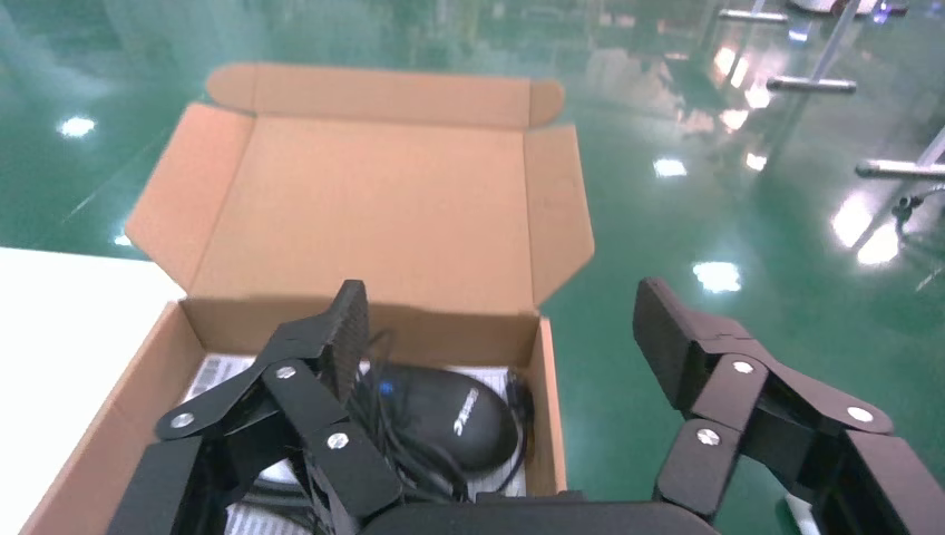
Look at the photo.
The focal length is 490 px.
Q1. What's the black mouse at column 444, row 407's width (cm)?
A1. around 4.7 cm

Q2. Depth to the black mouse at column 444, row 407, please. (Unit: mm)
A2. around 280 mm

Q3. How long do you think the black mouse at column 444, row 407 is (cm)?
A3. around 9.2 cm

